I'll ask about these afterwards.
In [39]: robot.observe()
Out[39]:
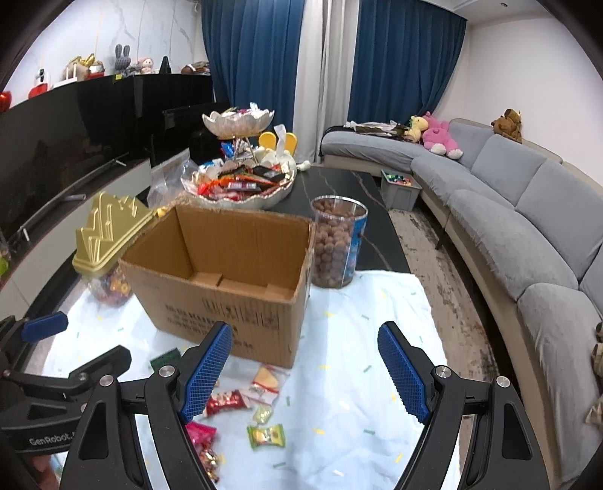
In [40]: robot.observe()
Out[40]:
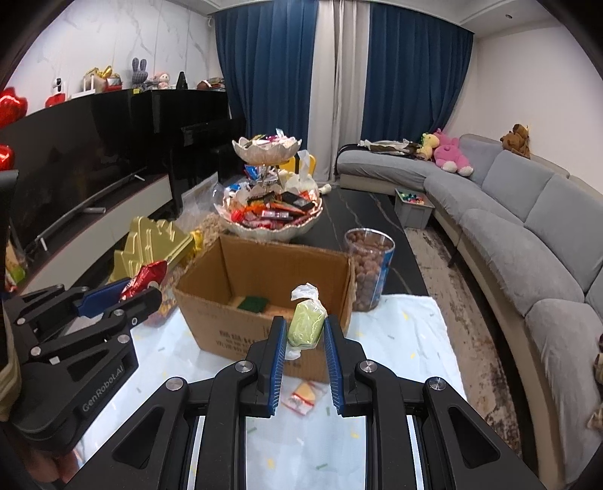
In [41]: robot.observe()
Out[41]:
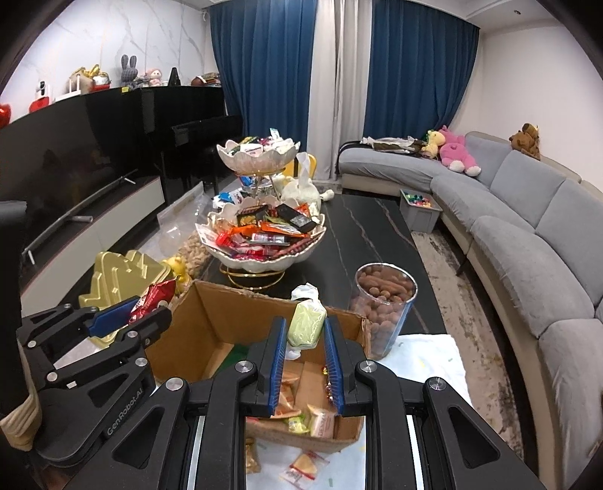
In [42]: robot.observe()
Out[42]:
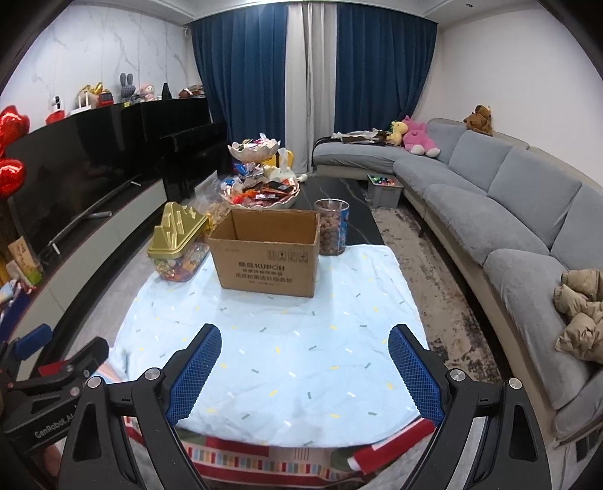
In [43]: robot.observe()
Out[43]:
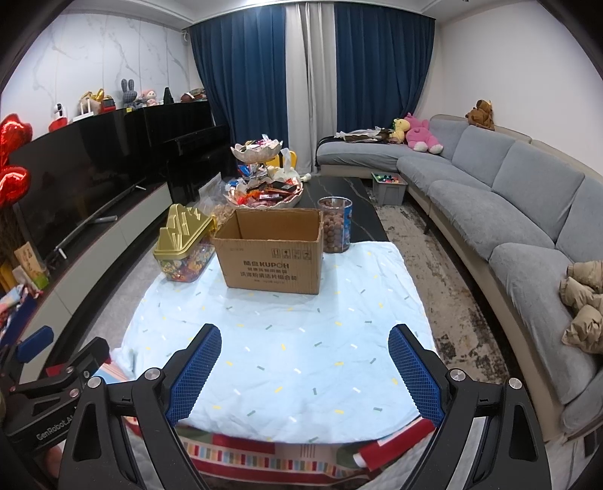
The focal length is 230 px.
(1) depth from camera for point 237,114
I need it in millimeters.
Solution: 2341 mm.
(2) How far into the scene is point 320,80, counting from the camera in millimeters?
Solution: 2151 mm.
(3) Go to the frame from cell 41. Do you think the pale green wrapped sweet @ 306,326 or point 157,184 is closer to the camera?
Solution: The pale green wrapped sweet @ 306,326.
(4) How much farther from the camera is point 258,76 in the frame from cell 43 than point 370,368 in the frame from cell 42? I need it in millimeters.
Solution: 1673 mm.
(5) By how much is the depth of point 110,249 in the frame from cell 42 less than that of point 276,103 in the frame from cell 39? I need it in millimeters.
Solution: 959 mm.
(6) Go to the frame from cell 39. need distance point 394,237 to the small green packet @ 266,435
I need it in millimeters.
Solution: 537 mm.
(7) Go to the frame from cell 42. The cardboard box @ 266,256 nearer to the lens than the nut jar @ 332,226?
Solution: Yes.
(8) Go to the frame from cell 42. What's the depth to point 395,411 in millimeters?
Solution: 311 mm.
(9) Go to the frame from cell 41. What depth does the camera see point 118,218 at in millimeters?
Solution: 1051 mm.
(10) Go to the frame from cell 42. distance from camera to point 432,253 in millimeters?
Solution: 1365 mm.
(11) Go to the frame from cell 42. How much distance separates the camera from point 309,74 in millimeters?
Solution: 2057 mm.
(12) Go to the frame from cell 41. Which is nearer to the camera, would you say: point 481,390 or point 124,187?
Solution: Point 481,390.
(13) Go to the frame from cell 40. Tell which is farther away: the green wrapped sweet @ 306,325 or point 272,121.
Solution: Point 272,121.
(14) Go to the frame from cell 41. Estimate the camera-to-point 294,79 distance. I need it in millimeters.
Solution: 1844 mm.
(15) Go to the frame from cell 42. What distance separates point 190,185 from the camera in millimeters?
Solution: 2218 mm.
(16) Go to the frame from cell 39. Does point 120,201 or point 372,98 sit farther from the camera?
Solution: Point 372,98.
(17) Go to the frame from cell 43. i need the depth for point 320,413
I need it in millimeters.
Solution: 320 mm.
